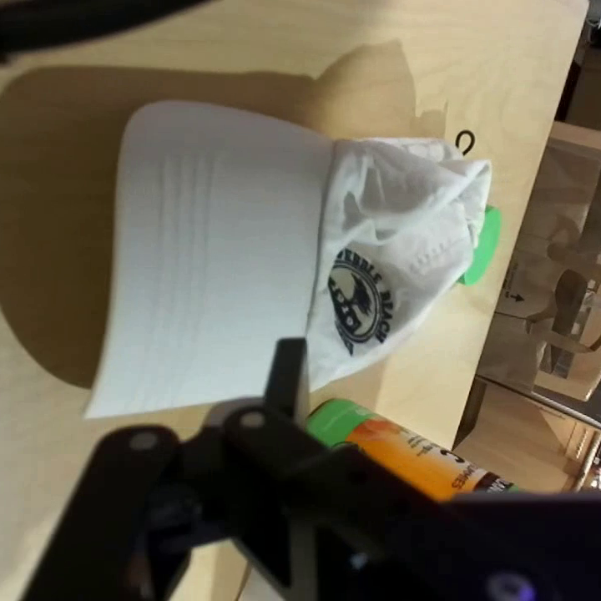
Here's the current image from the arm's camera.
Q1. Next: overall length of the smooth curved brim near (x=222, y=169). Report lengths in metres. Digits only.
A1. 0.107

